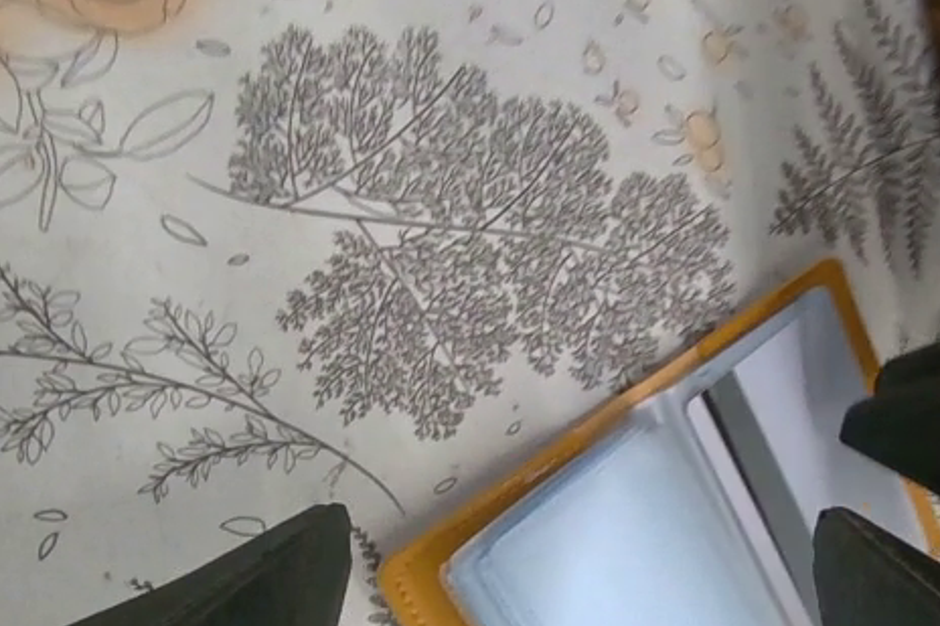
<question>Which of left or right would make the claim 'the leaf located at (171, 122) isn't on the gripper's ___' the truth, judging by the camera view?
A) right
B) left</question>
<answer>A</answer>
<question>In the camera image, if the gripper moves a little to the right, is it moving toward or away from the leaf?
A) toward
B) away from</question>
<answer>B</answer>
